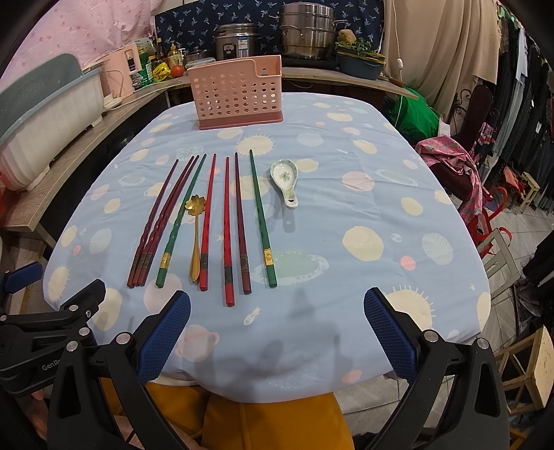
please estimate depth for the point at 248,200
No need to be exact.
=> 267 mm
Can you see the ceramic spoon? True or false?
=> true
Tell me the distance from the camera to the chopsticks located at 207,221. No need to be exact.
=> 241 mm
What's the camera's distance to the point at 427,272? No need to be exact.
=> 196 mm
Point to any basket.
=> 239,91
